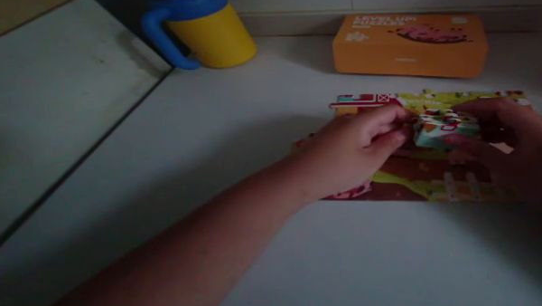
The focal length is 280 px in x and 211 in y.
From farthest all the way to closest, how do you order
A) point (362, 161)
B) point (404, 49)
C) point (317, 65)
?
point (317, 65) > point (404, 49) > point (362, 161)

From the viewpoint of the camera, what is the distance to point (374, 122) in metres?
0.25

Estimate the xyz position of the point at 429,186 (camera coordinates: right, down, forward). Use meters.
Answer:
(0.163, 0.053, 0.286)

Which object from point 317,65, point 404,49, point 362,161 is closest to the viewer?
point 362,161

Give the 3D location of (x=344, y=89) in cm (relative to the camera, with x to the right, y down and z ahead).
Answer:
(10.1, -11.5, 39.3)

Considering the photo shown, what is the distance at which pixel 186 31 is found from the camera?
425 millimetres

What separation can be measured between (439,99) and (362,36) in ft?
0.55

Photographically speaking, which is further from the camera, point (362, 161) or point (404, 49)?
point (404, 49)

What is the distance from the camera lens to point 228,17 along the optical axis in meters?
0.42

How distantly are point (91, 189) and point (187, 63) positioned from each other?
9.13 inches

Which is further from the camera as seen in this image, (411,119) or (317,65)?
(317,65)

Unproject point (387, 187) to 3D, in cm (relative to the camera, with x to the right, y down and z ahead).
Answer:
(12.2, 5.3, 30.4)

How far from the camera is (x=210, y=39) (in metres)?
0.44

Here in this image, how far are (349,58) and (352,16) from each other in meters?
0.12

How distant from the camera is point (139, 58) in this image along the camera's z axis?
20.59 inches

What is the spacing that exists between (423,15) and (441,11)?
0.04 meters

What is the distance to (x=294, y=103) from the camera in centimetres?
41.4

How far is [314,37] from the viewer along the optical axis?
1.552 ft

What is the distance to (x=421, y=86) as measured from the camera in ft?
1.14

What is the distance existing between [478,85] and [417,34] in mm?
134

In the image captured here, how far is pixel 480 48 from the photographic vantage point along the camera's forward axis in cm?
28.8

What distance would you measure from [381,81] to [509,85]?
0.19 metres
